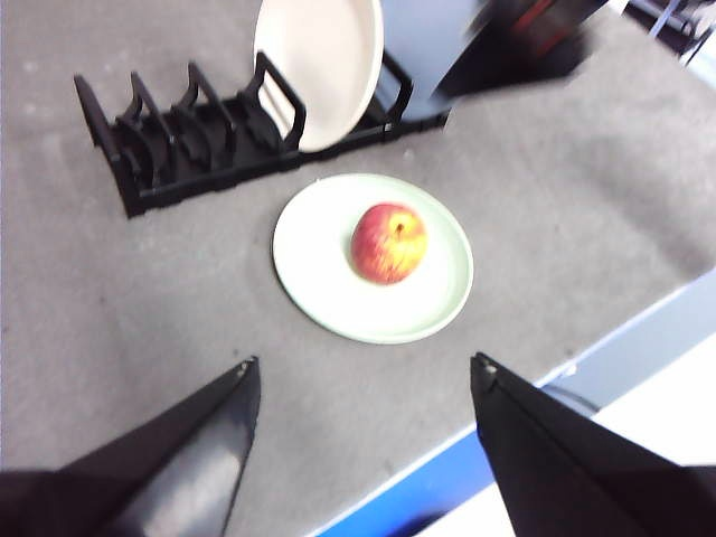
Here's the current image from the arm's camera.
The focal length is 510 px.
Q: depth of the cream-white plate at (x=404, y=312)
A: 0.489 metres
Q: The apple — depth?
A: 0.460 metres
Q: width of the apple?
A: 0.067 metres
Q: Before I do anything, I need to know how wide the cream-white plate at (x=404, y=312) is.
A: 0.202 metres
